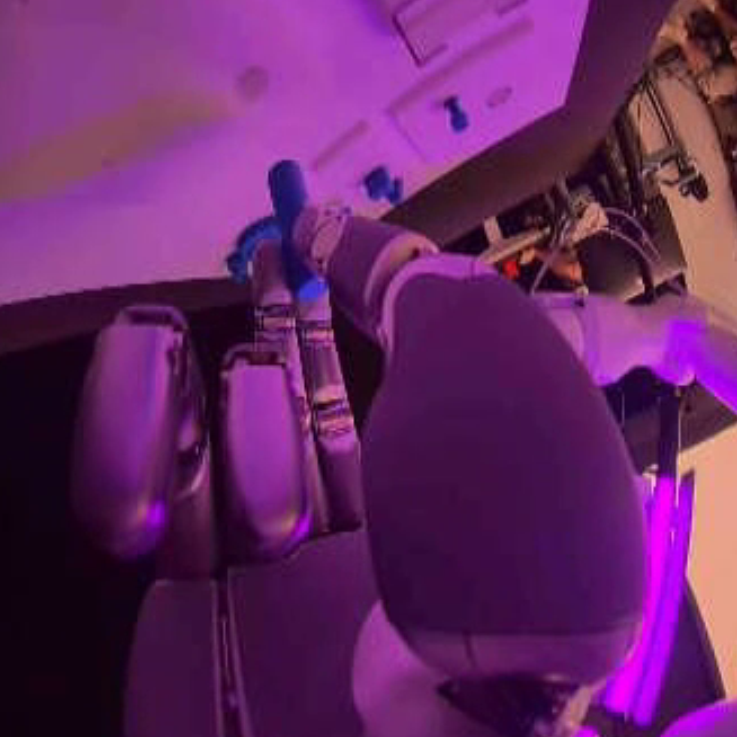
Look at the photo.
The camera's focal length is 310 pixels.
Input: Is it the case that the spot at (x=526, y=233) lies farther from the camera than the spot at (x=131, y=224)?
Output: Yes
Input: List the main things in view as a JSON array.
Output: ["robotic hand", "blue cylinder", "small blue objects", "pale flat surface", "cables", "background equipment"]
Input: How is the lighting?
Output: Strong purple light tints most of the scene, leaving some areas very dark.
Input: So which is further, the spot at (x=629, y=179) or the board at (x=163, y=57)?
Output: The spot at (x=629, y=179)
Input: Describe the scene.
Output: A jointed robotic hand reaches toward a pale, flat surface, with a blue cylinder at its fingertips. Other blue objects are on or near the surface. A cluttered background with cables and equipment is visible on the right.
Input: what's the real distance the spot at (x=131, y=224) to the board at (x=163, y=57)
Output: Approx. 10.4 cm
